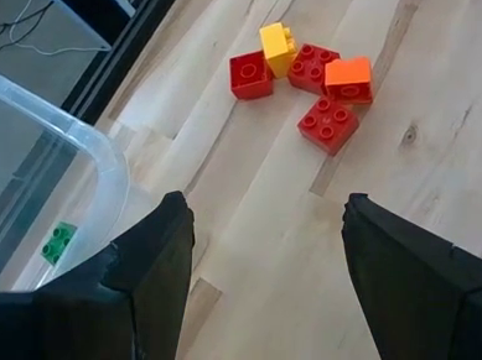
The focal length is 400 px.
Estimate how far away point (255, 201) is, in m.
0.313
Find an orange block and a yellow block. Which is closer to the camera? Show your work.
Orange block: at (348, 73), depth ≈ 29.0 cm
Yellow block: at (280, 50), depth ≈ 31.9 cm
Depths: 29.0 < 31.9
Closer to the camera: orange block
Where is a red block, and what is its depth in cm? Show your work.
Pixel: (330, 123)
Opposite edges: (310, 110), (347, 139)
Apparent size = √((347 - 310)² + (139 - 110)²) = 47 px
Real size ≈ 3.4 cm
Distance = focal length × real size / apparent size = 400 × 3.4 / 47 = 28.9 cm
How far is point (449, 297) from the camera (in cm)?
6.1
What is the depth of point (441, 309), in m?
0.063
